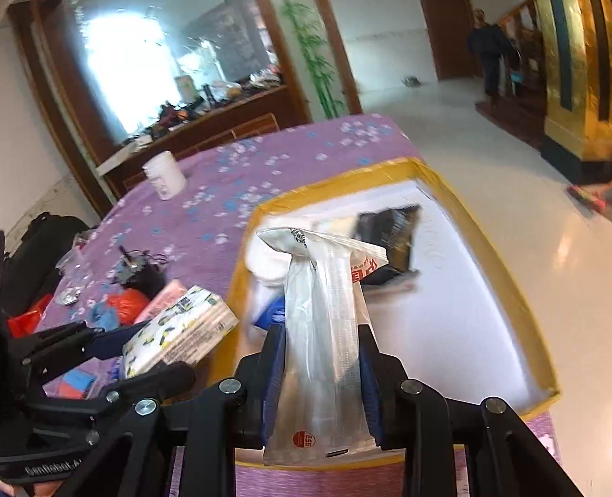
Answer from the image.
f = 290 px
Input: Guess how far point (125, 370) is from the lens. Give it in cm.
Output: 13
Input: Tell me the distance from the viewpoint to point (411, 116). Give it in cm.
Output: 276
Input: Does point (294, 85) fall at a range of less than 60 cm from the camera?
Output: No.
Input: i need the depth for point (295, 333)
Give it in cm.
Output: 11
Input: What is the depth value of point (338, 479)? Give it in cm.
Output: 15
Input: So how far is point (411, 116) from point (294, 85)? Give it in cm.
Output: 215
